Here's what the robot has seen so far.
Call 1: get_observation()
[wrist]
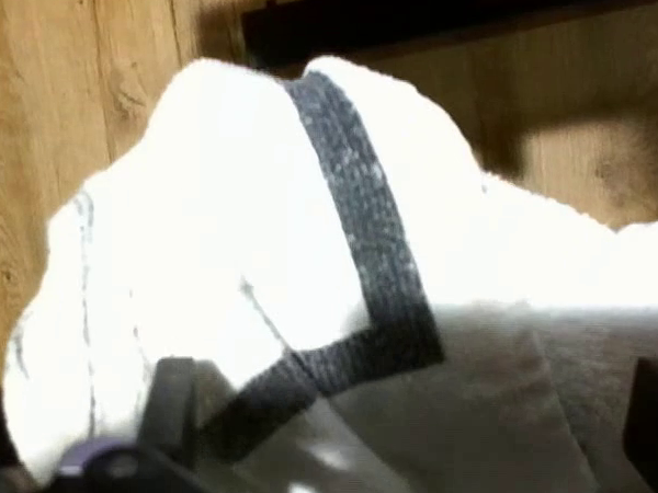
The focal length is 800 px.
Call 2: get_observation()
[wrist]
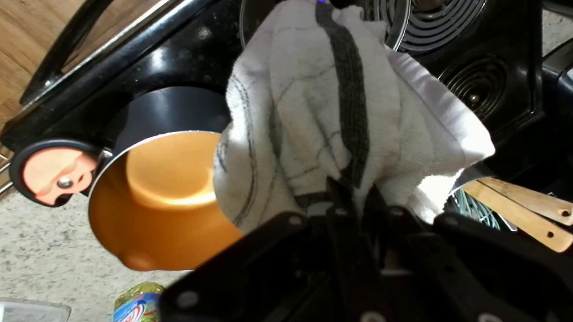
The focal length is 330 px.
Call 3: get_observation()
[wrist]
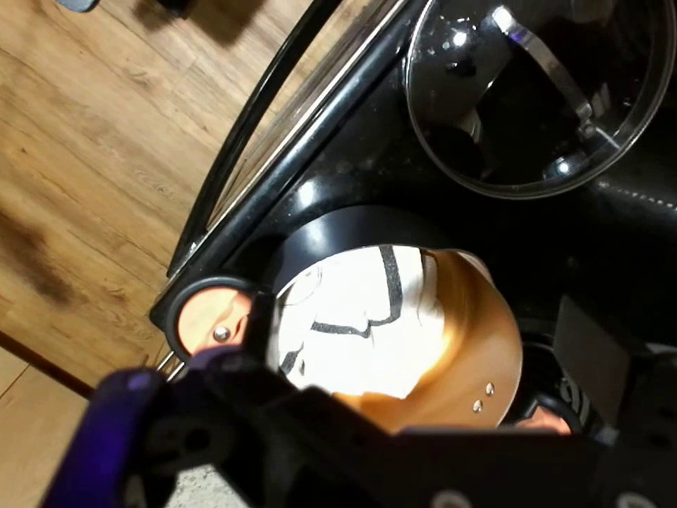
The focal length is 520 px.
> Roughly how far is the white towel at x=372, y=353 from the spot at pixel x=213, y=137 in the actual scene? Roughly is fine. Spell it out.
One hundred centimetres
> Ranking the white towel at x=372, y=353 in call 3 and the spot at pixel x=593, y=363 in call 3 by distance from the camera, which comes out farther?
The white towel at x=372, y=353 in call 3
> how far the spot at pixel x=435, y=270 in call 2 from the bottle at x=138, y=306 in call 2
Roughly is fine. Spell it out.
Seventy-four centimetres
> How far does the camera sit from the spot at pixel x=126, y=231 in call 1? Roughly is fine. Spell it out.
Seventeen centimetres
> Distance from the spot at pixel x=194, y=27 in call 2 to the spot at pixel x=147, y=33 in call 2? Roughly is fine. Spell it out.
Five centimetres
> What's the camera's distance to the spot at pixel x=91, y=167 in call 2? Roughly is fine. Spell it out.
Thirty centimetres
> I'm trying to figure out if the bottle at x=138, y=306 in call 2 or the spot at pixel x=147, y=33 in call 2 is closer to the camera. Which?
The spot at pixel x=147, y=33 in call 2
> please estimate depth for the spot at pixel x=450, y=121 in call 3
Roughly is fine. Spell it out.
Forty-nine centimetres
